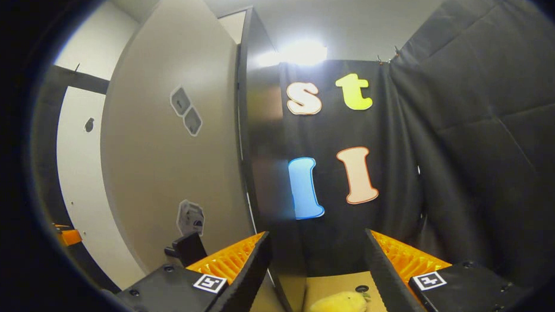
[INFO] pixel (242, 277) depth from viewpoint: 0.082 m
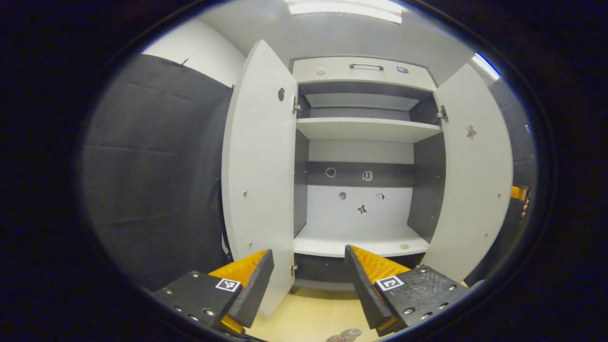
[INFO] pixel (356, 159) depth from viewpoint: 0.663 m
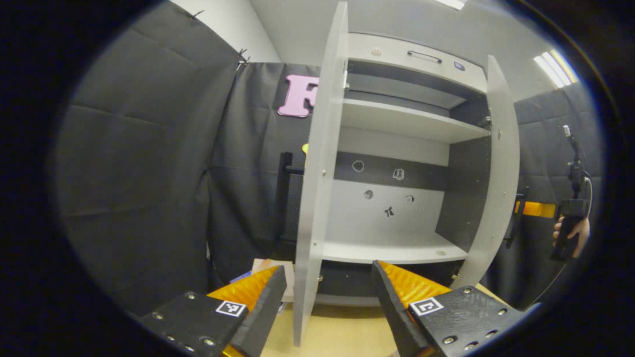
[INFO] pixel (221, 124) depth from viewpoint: 0.923 m
